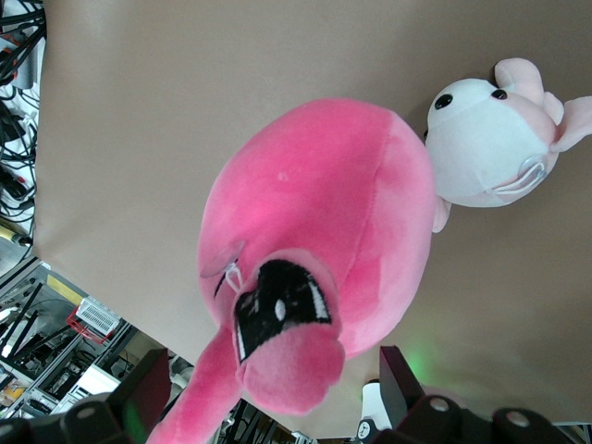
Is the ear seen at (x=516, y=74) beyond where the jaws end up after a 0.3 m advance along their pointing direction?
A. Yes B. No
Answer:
B
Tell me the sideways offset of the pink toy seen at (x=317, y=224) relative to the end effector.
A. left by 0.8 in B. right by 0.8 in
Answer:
B
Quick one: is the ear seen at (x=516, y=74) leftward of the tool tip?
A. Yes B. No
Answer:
B
